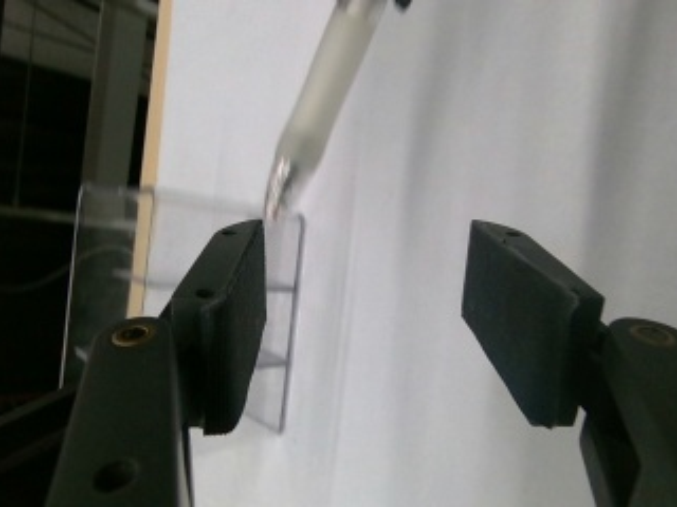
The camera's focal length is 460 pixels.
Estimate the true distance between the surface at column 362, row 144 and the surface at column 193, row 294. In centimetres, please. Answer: 16.8 cm.
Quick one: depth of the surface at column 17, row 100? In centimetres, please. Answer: 150.3 cm.
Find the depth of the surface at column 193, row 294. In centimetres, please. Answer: 7.7 cm.
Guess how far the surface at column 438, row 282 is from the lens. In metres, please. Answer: 0.193 m.
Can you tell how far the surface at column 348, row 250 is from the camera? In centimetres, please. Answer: 23.3 cm.
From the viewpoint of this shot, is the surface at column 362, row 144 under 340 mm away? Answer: Yes.
